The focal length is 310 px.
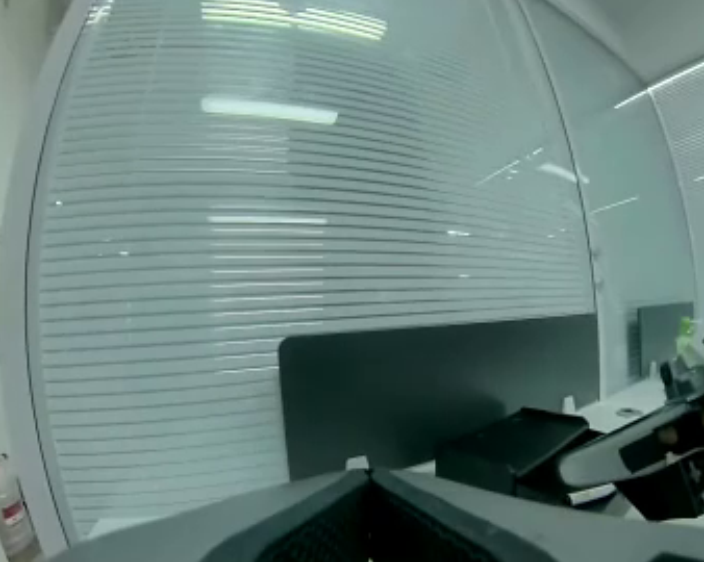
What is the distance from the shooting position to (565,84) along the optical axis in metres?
0.910

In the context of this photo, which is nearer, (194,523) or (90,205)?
(194,523)

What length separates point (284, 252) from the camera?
1.596 feet

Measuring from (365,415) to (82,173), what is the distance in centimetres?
57.9

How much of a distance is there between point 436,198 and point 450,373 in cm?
33.7

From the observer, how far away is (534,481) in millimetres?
318

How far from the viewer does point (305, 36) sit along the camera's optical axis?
0.570 meters

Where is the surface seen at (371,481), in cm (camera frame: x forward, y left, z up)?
(9.2, -0.6, -6.7)

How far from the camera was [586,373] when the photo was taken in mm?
661

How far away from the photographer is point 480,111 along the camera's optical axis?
2.303 ft

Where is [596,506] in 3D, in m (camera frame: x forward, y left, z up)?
(0.273, -0.312, -0.279)

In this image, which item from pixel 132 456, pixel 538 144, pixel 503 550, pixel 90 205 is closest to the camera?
pixel 503 550

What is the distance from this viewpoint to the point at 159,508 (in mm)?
352

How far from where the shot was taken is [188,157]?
1.501ft

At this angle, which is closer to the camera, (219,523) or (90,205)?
(219,523)

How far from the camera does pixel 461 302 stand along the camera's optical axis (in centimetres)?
58.6

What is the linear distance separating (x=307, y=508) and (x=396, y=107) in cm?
69.2

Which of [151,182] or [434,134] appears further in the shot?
[434,134]

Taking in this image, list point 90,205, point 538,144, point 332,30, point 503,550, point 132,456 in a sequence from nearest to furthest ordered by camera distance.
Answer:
point 503,550 < point 132,456 < point 90,205 < point 332,30 < point 538,144

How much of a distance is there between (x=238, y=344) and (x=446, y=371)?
1.128 ft

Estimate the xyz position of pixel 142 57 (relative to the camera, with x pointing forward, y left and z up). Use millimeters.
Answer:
(451, 371, 410)

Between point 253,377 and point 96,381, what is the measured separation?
0.229 meters

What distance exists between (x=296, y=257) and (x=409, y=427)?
332mm
